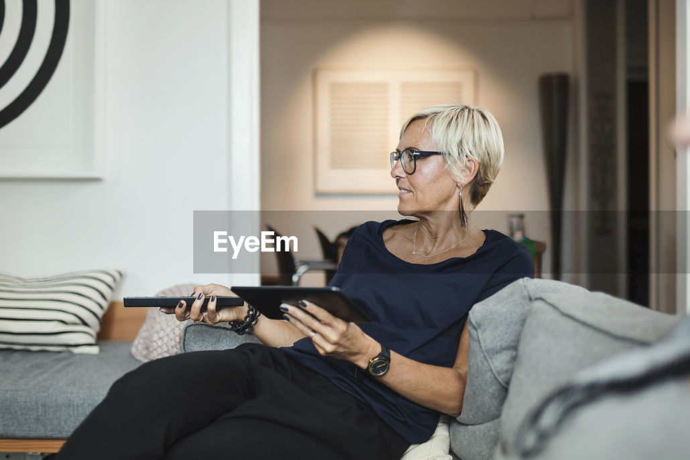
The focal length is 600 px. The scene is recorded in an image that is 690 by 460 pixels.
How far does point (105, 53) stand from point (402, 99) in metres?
2.63

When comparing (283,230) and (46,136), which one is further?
(283,230)

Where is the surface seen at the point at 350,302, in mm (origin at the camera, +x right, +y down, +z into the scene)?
(9, 126, 1046)

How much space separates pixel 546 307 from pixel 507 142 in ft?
13.2

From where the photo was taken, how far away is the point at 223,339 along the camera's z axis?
148cm

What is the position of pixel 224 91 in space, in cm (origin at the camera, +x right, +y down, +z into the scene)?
(-51, -59, 253)

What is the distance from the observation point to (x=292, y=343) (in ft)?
4.88

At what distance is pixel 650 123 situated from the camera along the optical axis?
3.66 metres

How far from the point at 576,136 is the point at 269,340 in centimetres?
385

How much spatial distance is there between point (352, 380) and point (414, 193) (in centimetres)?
49

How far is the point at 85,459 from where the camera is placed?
92 centimetres

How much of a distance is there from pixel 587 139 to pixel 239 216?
120 inches

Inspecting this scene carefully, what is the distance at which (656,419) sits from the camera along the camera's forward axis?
0.47 metres

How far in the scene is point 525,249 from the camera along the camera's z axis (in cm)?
137

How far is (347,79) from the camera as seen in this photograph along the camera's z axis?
15.4 feet

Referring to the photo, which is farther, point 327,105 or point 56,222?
point 327,105

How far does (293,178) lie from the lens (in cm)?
476

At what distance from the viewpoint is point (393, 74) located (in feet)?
15.4

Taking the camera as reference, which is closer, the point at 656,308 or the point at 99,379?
the point at 99,379

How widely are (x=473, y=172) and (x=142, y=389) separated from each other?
36.0 inches

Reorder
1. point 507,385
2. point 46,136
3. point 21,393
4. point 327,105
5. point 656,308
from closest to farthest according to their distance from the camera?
1. point 507,385
2. point 21,393
3. point 46,136
4. point 656,308
5. point 327,105

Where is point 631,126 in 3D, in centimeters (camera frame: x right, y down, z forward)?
(214, -78, 460)

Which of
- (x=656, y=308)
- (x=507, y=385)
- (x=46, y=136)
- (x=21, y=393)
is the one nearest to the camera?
(x=507, y=385)
